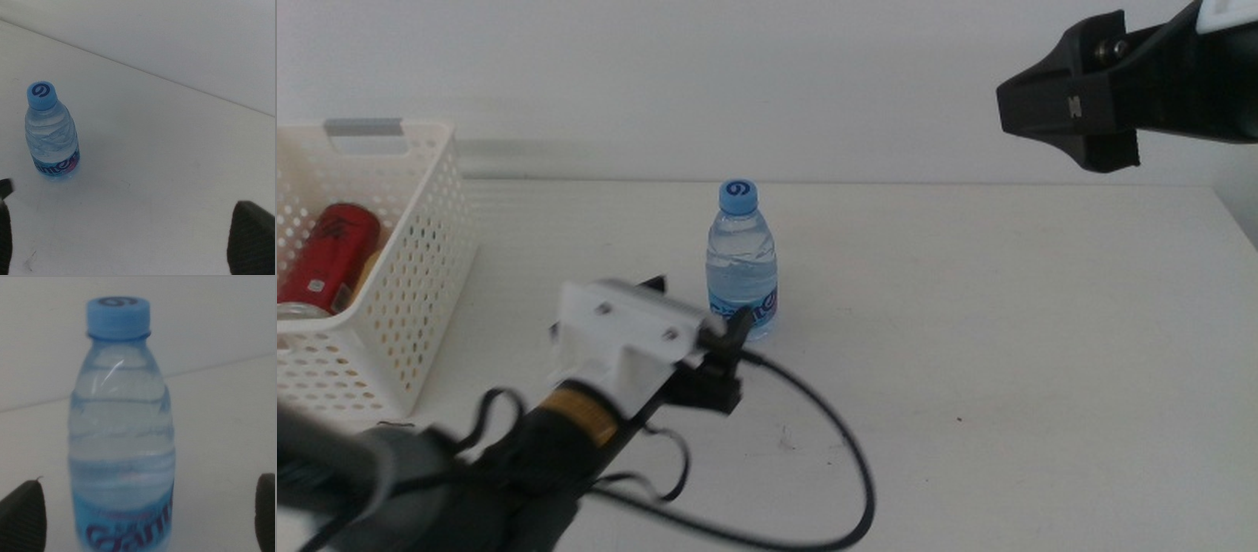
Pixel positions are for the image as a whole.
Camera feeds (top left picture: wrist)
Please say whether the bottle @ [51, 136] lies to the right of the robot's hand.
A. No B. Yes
A
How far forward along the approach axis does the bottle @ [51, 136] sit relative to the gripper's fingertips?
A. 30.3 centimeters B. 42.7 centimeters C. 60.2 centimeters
A
